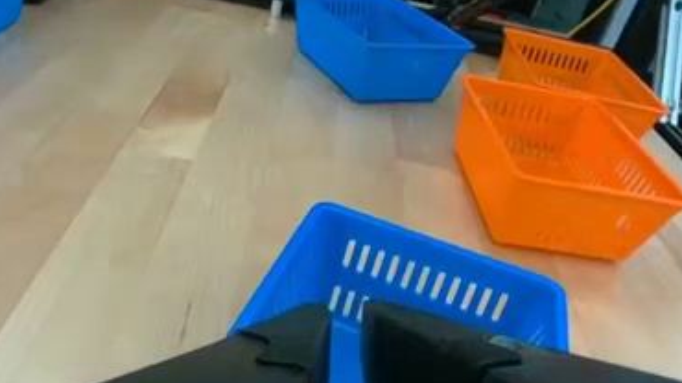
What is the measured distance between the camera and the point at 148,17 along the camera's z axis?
0.589m

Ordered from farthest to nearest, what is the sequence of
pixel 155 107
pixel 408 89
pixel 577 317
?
pixel 408 89 > pixel 155 107 > pixel 577 317

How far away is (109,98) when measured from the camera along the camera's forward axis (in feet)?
1.413

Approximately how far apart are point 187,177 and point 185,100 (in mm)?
109

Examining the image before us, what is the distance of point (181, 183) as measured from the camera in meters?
0.360

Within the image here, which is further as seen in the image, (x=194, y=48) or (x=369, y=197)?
(x=194, y=48)

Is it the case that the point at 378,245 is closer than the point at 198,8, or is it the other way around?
the point at 378,245

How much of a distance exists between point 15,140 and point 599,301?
36.5 cm

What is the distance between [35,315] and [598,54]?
21.91 inches

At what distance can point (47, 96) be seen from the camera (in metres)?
0.412

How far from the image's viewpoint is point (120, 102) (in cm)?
42.9

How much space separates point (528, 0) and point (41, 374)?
0.792 meters

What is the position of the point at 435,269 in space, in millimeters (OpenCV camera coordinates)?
(41, 34, 262)

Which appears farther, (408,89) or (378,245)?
(408,89)

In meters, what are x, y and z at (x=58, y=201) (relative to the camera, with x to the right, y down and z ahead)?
(-0.157, 0.005, 0.319)

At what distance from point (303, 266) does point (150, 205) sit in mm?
132

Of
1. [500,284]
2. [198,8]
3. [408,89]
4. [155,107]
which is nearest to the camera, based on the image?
[500,284]

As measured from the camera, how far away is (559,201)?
1.178 ft

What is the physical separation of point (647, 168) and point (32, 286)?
37.1 cm

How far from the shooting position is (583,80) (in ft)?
2.015

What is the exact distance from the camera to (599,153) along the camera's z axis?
0.454m

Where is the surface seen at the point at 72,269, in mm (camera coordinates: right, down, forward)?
(-130, 38, 278)

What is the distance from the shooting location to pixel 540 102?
47.5 cm
